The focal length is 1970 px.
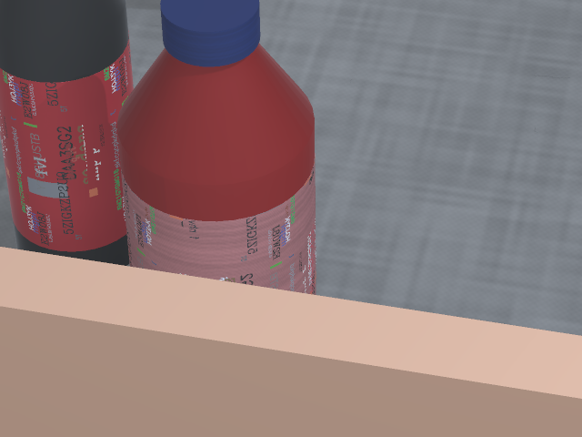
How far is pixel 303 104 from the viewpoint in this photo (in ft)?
2.039

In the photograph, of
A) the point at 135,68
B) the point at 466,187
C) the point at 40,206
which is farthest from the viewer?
the point at 135,68

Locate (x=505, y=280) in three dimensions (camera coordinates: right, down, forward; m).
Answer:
(0.078, 0.023, 0.720)

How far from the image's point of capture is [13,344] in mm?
480

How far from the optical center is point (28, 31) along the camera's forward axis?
0.650 metres

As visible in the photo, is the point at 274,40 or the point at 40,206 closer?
the point at 40,206

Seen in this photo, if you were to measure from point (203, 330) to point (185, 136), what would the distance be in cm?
14.6

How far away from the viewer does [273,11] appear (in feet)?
2.777

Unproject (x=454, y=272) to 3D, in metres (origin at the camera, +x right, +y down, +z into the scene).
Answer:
(0.060, 0.020, 0.723)

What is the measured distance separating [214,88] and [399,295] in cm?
15.0

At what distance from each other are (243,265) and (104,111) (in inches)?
3.45

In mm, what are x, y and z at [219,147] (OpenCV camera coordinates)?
(-22, -22, 600)

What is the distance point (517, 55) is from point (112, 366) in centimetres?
38.5

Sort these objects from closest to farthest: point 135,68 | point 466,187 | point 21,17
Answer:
point 21,17
point 466,187
point 135,68

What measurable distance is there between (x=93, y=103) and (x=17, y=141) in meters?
0.033

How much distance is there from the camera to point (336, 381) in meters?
0.462

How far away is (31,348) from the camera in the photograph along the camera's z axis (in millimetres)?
479

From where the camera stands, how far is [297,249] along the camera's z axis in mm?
638

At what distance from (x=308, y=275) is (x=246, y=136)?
0.071m

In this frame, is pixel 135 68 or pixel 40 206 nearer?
pixel 40 206

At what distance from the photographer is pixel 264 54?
610mm

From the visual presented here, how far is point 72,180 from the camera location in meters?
0.690
